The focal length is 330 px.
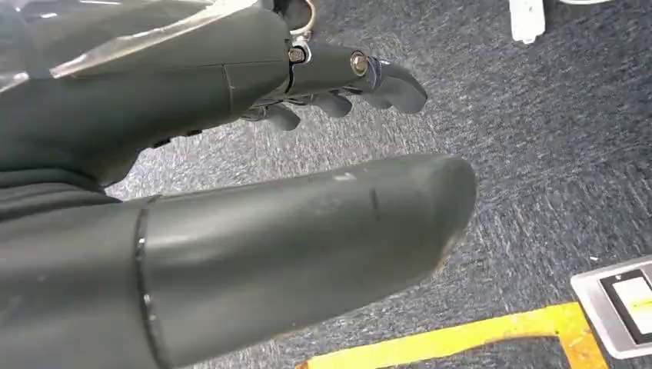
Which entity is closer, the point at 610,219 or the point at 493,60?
the point at 610,219

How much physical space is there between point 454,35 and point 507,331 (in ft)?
1.946

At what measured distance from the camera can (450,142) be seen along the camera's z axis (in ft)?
2.142

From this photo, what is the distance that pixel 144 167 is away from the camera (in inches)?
45.57

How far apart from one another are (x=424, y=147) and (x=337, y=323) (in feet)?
1.312

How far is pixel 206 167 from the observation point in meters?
1.008

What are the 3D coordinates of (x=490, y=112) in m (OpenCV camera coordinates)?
(0.306, -0.142, 0.630)

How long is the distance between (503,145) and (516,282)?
24.2 centimetres

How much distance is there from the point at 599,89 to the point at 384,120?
388 millimetres

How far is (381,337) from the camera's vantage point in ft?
2.020

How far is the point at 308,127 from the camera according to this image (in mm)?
855

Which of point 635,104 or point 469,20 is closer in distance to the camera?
point 635,104

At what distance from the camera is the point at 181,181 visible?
1.046 m

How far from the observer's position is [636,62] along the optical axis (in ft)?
1.759

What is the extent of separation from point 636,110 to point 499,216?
26.5 centimetres

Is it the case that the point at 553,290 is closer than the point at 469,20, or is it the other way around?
the point at 553,290

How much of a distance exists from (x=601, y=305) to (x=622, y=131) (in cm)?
27.5

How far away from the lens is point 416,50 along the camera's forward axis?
75.4cm

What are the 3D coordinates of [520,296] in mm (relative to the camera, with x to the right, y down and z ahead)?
(304, 177, 525)

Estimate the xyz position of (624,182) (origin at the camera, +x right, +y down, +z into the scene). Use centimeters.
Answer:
(45.1, -0.6, 50.0)

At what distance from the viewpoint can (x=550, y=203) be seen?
0.539m
